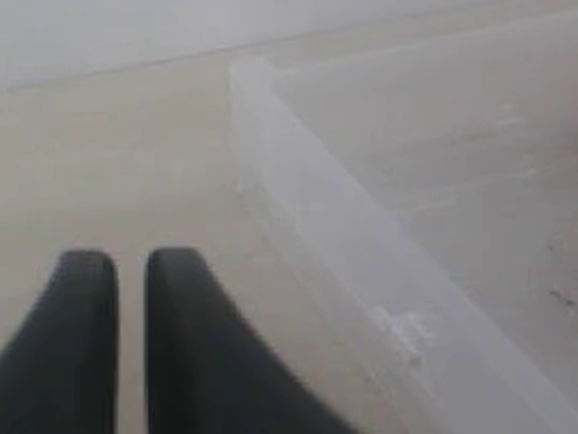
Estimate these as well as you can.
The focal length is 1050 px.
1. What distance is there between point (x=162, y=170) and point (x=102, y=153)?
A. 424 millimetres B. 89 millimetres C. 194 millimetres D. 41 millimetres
D. 41 millimetres
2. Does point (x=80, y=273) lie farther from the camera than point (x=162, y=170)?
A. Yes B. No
B. No
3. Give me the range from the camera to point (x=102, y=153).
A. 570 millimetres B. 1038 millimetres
A. 570 millimetres
